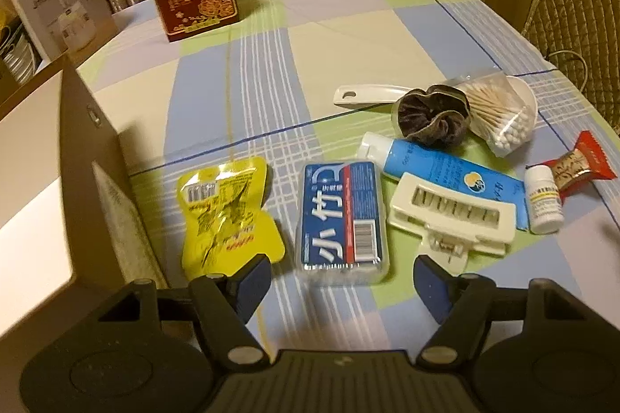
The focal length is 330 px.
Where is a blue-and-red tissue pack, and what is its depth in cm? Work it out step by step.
Position in the image: (342, 222)
Edge pixels: (300, 219), (383, 216)
Size in pixels = √((383 − 300)² + (219 − 216)²) = 83 px
Real size ≈ 5.2 cm
Distance from the camera = focal length × real size ÷ size in pixels = 330 × 5.2 ÷ 83 = 20.7 cm
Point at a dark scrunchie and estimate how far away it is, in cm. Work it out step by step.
Position in the image: (434, 113)
Edge pixels: (394, 117), (470, 117)
Size in pixels = 470 − 394 = 76 px
Real size ≈ 5.9 cm
Distance from the camera = focal length × real size ÷ size in pixels = 330 × 5.9 ÷ 76 = 25.6 cm
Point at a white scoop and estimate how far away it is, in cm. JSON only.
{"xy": [372, 95], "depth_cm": 29.2}
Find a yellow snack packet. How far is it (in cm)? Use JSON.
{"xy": [227, 217], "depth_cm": 21.9}
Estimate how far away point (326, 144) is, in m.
0.276
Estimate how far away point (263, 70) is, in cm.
33.9
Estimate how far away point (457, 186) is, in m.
0.229
